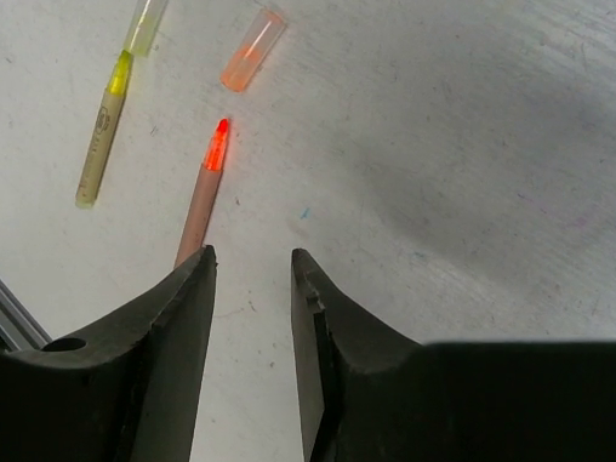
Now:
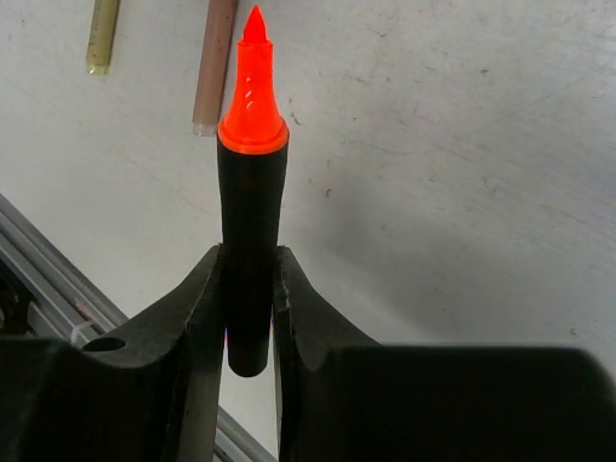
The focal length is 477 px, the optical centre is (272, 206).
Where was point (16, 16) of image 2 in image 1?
[4, 115]
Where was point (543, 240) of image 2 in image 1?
hidden
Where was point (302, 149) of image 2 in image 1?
[256, 332]
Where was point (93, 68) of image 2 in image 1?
[82, 204]
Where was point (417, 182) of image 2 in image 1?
hidden
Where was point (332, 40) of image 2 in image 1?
[285, 264]
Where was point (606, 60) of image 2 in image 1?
hidden
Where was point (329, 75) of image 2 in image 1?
[280, 287]
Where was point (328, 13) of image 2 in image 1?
[284, 244]
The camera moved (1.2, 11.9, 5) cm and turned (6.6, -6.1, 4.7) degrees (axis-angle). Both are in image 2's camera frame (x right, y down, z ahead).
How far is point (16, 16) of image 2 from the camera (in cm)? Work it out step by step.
Same point in image 1: (4, 115)
Lens distortion: small
With the camera's turn undone = (4, 115) rotated by (-6.6, 6.1, -4.7) degrees = (66, 193)
Disparity in y = 193 - 16 = 177 px
Pixels from centre = 193 - 206 = -13 px
Depth = (focal length * move down - pixels from centre * move ahead) / disparity = (477 * 11.9 - (-13) * 5) / 177 = (5676.3 - (-65)) / 177 = 5741.3 / 177 = 32.4 cm
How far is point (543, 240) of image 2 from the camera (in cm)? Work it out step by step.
Same point in image 1: hidden, so can't triangulate
Estimated depth ≈ 14.9 cm
